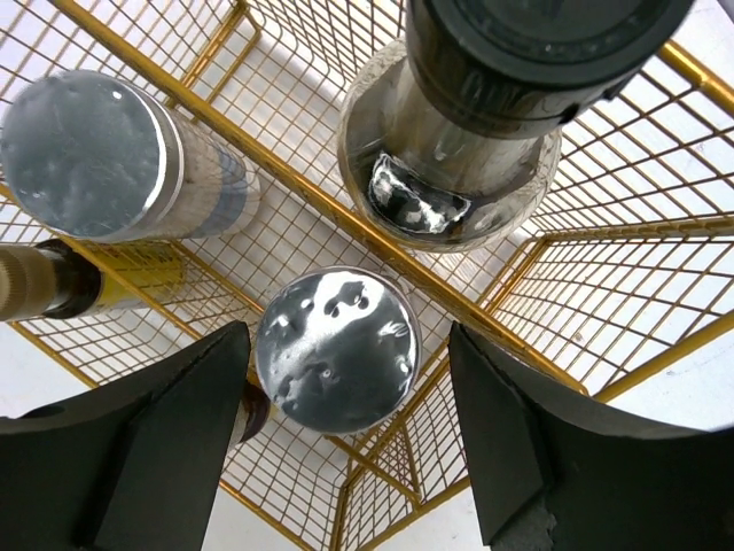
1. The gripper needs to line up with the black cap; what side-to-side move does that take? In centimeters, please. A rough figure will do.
2 to the right
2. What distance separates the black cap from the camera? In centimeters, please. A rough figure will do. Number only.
5
